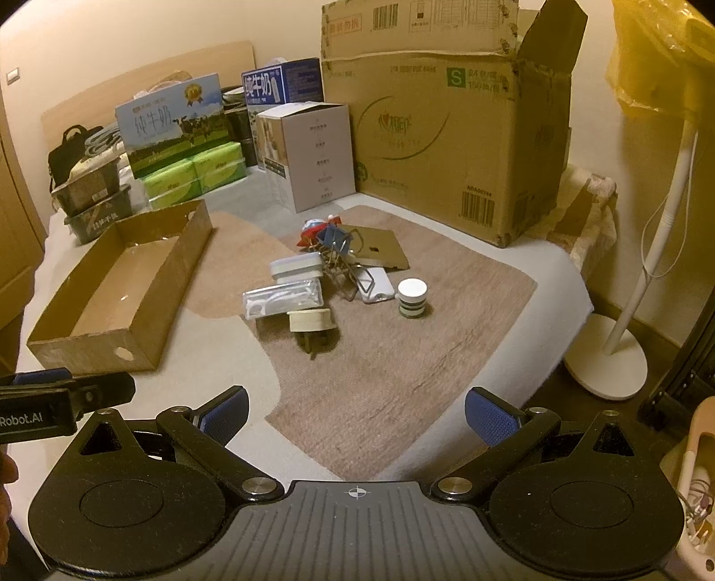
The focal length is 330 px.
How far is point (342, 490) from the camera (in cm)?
5.7
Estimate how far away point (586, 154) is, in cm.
72.5
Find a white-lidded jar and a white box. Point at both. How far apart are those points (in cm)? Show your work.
White-lidded jar: pixel (413, 289), depth ≈ 35.6 cm
White box: pixel (304, 140), depth ≈ 51.5 cm
Gap in the image plane ≈ 30.8 cm
Depth gap = 51.5 − 35.6 = 15.9 cm
Straight-line distance = √(gap in the image plane² + depth gap²) = √(30.8² + 15.9²) = 34.7 cm
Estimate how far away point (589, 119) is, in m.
0.659
